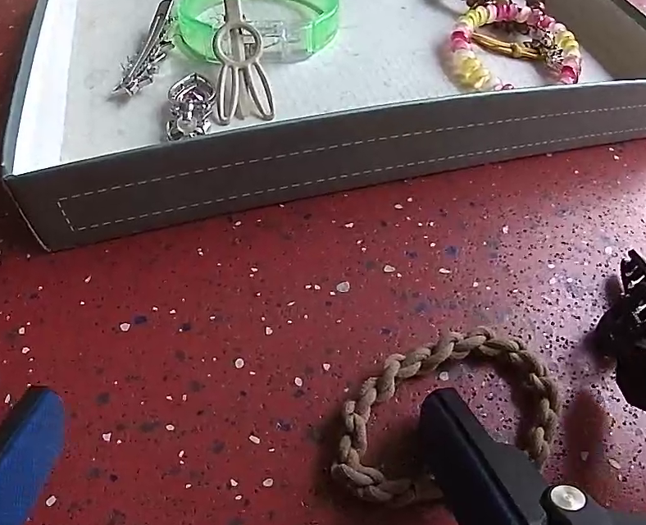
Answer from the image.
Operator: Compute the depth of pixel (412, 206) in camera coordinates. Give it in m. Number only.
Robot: 0.165
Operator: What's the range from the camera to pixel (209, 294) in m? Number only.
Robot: 0.141
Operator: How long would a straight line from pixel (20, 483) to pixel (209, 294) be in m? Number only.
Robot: 0.076
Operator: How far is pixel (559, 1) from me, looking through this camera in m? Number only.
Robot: 0.256
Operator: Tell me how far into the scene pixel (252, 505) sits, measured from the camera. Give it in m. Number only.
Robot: 0.110
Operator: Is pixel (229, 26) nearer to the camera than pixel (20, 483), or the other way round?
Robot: pixel (20, 483)
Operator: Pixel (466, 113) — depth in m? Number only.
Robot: 0.149
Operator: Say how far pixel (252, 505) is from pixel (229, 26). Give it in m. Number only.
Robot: 0.166
